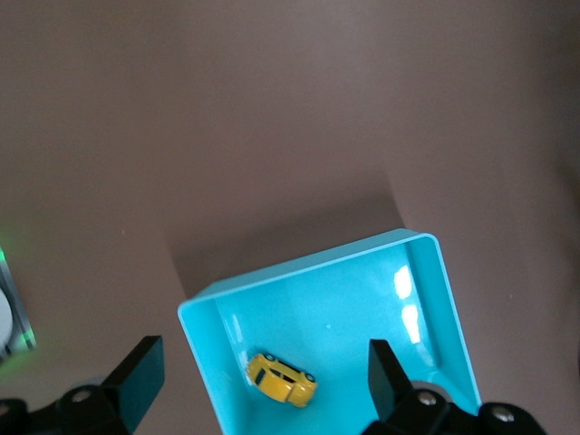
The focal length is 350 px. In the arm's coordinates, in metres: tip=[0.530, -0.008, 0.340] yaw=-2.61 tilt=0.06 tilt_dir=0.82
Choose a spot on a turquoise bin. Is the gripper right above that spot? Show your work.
Turquoise bin: at (311, 310)
Where the gripper would land: (297, 228)
Error right in the picture ≈ 0.020 m
Error up in the picture ≈ -0.124 m
Picture right, in the arm's axes = (cos(yaw), sin(yaw)) = (cos(-2.61), sin(-2.61)) = (-0.862, -0.507)
Picture up, in the arm's axes = (-sin(yaw), cos(yaw)) = (0.507, -0.862)
Move = error right × picture right + error up × picture up = 0.020 × (-0.862, -0.507) + (-0.124) × (0.507, -0.862) = (-0.080, 0.097) m
Goal = tip + move = (0.530, -0.008) + (-0.080, 0.097) = (0.450, 0.089) m
Length of the move = √((-0.080)² + 0.097²) = 0.126 m
Lined up (within 0.02 m)? 0.126 ≥ 0.02, so no
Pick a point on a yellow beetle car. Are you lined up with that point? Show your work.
Yellow beetle car: at (281, 381)
Where the gripper would land: (297, 228)
Error right in the picture ≈ -0.023 m
Error up in the picture ≈ -0.214 m
Picture right, in the arm's axes = (cos(yaw), sin(yaw)) = (cos(-2.61), sin(-2.61)) = (-0.862, -0.507)
Picture up, in the arm's axes = (-sin(yaw), cos(yaw)) = (0.507, -0.862)
Move = error right × picture right + error up × picture up = -0.023 × (-0.862, -0.507) + (-0.214) × (0.507, -0.862) = (-0.089, 0.196) m
Goal = tip + move = (0.530, -0.008) + (-0.089, 0.196) = (0.441, 0.188) m
Length of the move = √((-0.089)² + 0.196²) = 0.215 m
Lined up (within 0.02 m)? 0.215 ≥ 0.02, so no
